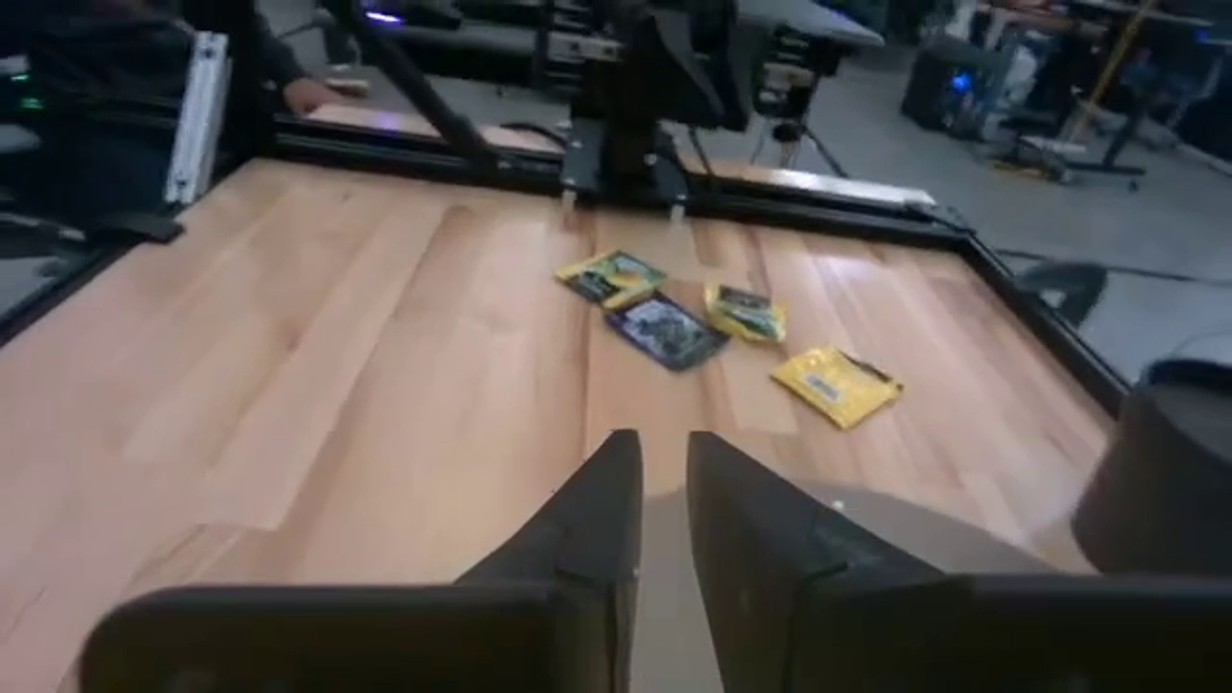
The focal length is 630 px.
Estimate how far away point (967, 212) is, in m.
3.145
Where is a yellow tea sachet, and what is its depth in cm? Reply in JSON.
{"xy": [832, 378], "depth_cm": 43.8}
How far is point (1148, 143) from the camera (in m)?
4.275
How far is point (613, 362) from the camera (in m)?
0.424
